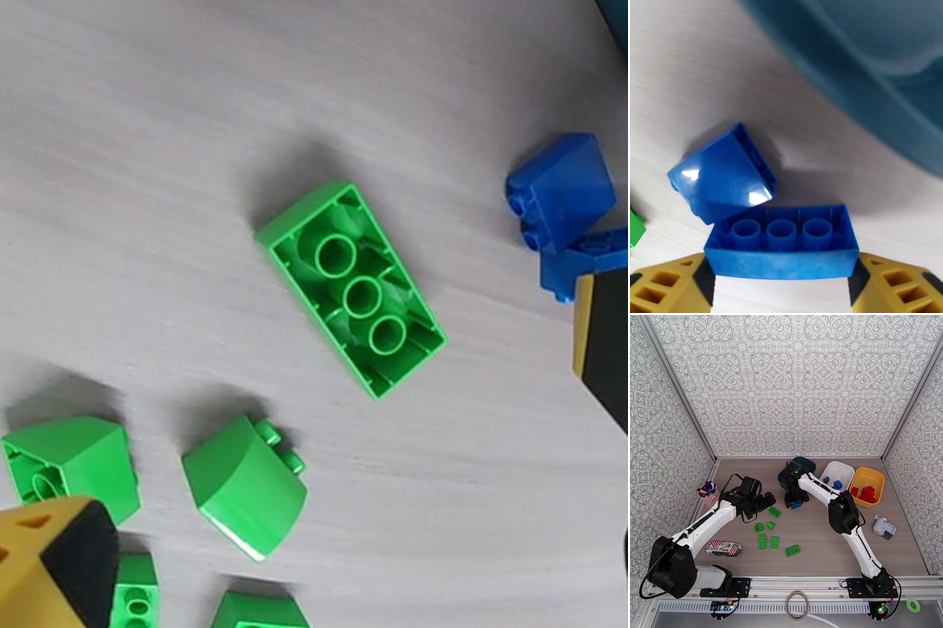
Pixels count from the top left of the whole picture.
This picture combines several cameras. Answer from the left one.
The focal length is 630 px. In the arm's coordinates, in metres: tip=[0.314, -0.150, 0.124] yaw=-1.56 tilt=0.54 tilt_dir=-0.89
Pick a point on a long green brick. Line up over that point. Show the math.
Long green brick: pixel (351, 287)
Spot straight below the gripper: (199, 351)
Gap right in the picture ≈ 0.045 m
Gap up in the picture ≈ 0.022 m
Picture right, in the arm's axes = (cos(yaw), sin(yaw)) = (cos(-1.56), sin(-1.56)) = (0.011, -1.000)
Picture up, in the arm's axes = (-sin(yaw), cos(yaw)) = (1.000, 0.011)
Move = gap right * picture right + gap up * picture up = 0.045 * (0.011, -1.000) + 0.022 * (1.000, 0.011) = (0.022, -0.045) m
Goal = tip + move = (0.314, -0.150) + (0.022, -0.045) = (0.336, -0.195) m
Distance to move = sqrt(0.022^2 + (-0.045)^2) = 0.050 m
Lined up before moving (within 0.02 m)? 0.050 >= 0.02, so no
